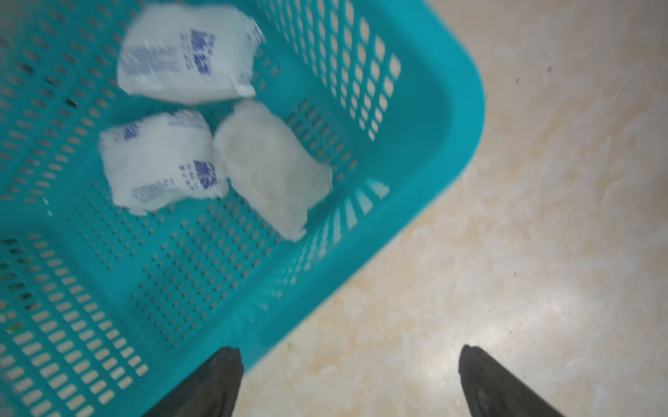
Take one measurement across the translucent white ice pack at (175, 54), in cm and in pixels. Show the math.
True span ≈ 9.0 cm
Edges: (120, 53), (254, 56)
Span in pixels = sqrt((254 - 120)^2 + (56 - 53)^2) = 134 px
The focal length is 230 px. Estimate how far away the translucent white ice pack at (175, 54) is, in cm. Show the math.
Distance from the camera = focal length * true span / span in pixels = 230 * 9.0 / 134 = 15.4 cm
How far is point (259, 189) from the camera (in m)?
0.175
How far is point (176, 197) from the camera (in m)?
0.199
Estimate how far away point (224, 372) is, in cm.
8.0
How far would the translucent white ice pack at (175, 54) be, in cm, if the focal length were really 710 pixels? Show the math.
Distance from the camera = focal length * true span / span in pixels = 710 * 9.0 / 134 = 47.7 cm
